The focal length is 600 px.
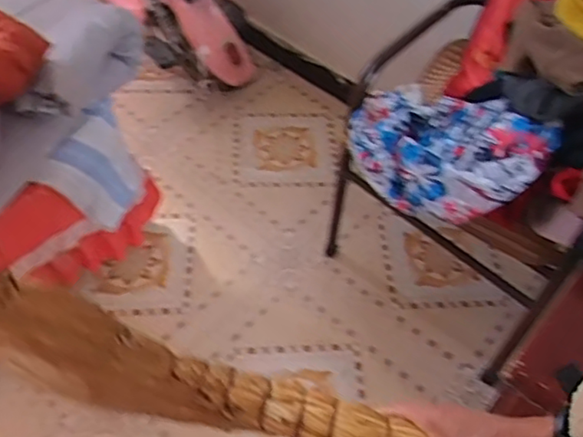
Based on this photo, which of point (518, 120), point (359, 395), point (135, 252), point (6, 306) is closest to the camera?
point (6, 306)

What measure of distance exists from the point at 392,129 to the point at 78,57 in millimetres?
615

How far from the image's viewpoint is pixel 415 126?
119.9cm

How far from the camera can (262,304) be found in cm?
153.9

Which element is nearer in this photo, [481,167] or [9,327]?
[9,327]

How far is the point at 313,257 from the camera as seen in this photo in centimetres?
162.8

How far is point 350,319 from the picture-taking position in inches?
59.68

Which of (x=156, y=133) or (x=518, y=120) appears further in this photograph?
(x=156, y=133)

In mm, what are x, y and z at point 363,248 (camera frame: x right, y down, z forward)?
(201, 84, 1669)

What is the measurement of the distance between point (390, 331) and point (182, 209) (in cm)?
66.0

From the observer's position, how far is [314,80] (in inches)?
82.80

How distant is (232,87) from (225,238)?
0.488 m

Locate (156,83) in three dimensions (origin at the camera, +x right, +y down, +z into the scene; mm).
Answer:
(-446, -447, 2028)

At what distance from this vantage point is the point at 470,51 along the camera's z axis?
1.333 metres

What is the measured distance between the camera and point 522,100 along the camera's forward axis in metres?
1.056

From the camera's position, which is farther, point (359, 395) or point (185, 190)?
point (185, 190)

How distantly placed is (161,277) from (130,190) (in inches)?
12.23

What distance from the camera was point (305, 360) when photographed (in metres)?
1.437

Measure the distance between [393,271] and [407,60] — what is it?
0.561m

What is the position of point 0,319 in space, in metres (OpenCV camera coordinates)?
(-0.283, 0.098, 0.603)

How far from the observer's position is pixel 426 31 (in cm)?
145.5

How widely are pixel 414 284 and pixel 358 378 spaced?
0.329 meters

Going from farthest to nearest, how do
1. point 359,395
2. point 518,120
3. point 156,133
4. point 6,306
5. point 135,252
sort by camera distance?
point 156,133
point 135,252
point 359,395
point 518,120
point 6,306
